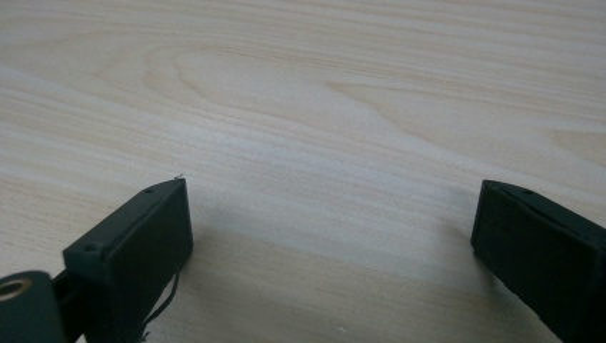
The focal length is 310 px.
In this image, the depth of the spot at 92,69 is roughly 13.5 centimetres.
The spot at 429,247 is at a depth of 9.8 centimetres.
Of the spot at 533,55 and the spot at 362,140, the one sitting further away is the spot at 533,55.
Measured from the camera, the spot at 340,235 is 10.0 centimetres away.
Of the two, the spot at 245,57 and the spot at 498,147, the one nearest the camera is the spot at 498,147.
A string stretched from the spot at 498,147 to the spot at 429,247 would measure 4.9 centimetres.
The spot at 362,140 and the spot at 92,69 sit about 12.1 centimetres from each other.
Taking depth into account, the spot at 533,55 and the spot at 340,235 are 12.2 centimetres apart.
